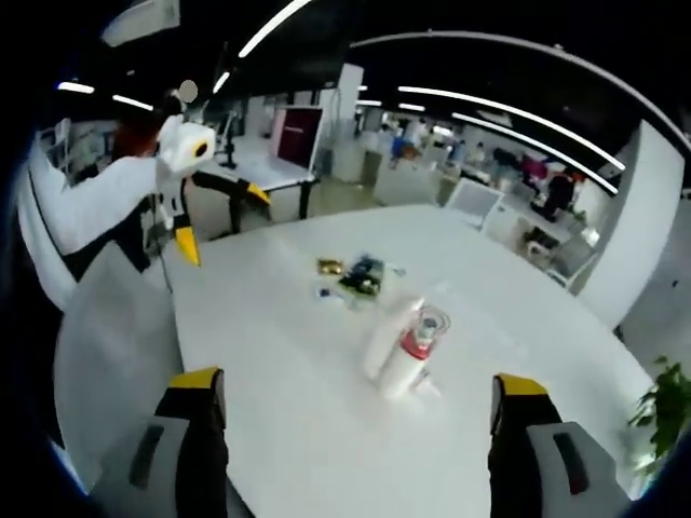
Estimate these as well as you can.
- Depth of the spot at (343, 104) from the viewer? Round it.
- 11 feet.
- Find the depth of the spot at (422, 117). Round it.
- 12 feet, roughly.
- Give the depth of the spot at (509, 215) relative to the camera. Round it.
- I'd say 6 feet.
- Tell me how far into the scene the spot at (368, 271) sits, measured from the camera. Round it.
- 2 feet, roughly.
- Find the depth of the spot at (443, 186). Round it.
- Depth: 8 feet.
